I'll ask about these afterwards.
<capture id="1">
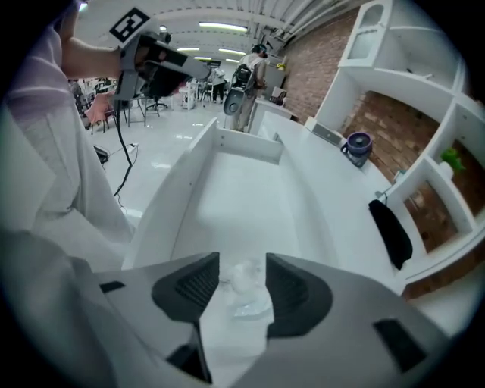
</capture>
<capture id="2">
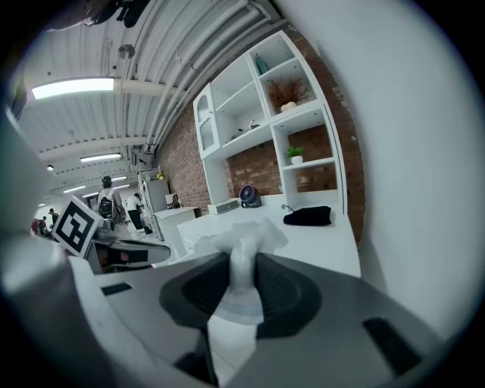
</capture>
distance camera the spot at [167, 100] About 143.7 cm
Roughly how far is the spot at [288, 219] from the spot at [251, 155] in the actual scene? About 74.5 cm
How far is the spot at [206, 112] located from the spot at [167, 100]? About 149.3 cm
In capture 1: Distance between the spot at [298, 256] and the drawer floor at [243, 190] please About 22.6 cm
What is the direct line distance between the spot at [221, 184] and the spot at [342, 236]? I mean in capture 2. About 103.9 cm
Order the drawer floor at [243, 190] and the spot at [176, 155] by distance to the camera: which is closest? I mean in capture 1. The drawer floor at [243, 190]
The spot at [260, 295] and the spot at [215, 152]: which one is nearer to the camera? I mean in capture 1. The spot at [260, 295]
